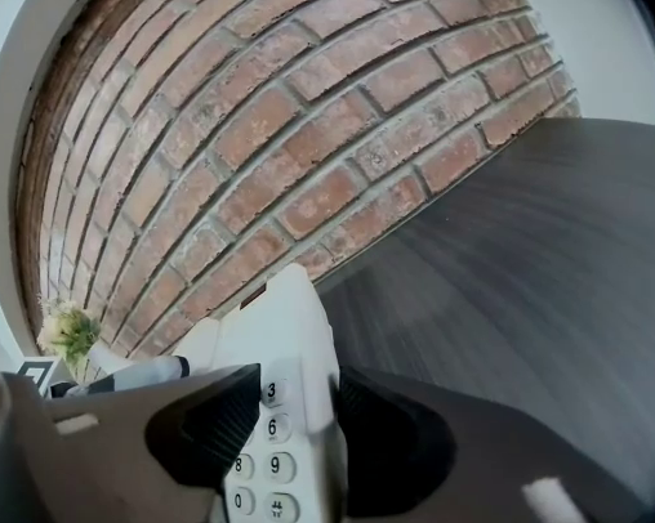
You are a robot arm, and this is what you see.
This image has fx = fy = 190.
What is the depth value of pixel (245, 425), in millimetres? About 72 millimetres from the camera.
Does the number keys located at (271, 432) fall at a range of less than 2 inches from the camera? No
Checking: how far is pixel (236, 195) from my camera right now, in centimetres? 23.1 centimetres or so.
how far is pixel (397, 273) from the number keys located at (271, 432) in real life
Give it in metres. That's roughly 0.168 metres.
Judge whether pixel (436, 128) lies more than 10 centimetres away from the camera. Yes
